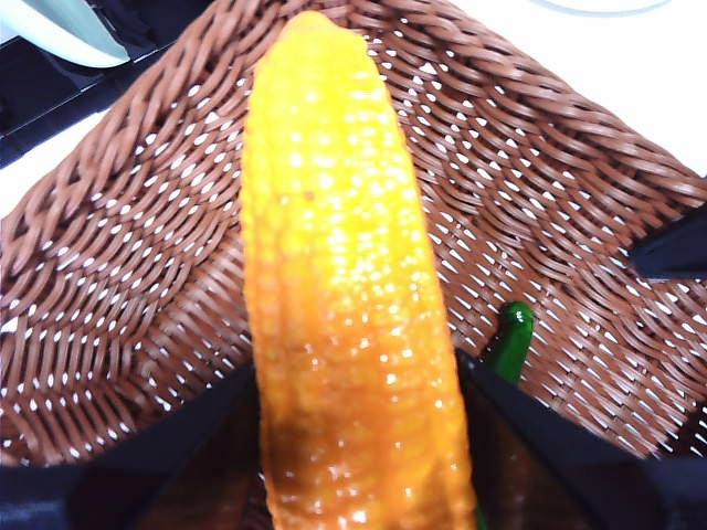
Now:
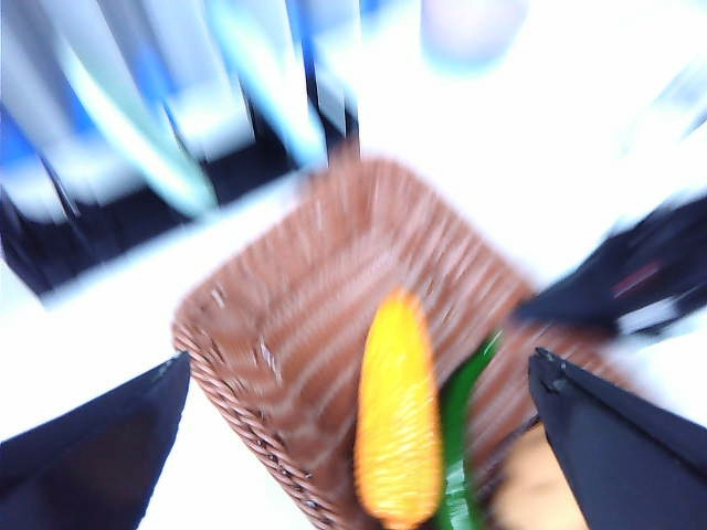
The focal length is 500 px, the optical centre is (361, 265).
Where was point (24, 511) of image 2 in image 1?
on the gripper
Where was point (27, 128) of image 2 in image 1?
out of view
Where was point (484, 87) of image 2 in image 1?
out of view
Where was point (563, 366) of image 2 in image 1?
on the gripper
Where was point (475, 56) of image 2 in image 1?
out of view
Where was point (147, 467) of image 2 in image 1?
on the gripper
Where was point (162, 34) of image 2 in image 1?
out of view
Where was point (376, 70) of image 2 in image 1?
out of view
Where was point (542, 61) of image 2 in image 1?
out of view
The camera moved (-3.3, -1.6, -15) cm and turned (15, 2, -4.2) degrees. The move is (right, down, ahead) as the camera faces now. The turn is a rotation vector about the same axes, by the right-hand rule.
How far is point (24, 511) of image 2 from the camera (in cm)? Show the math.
Match in image 1: it moves with the camera, so can't triangulate
Estimated depth ≈ 6.7 cm
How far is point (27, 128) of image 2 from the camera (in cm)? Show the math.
Match in image 1: out of view, so can't triangulate
Estimated depth ≈ 62.9 cm
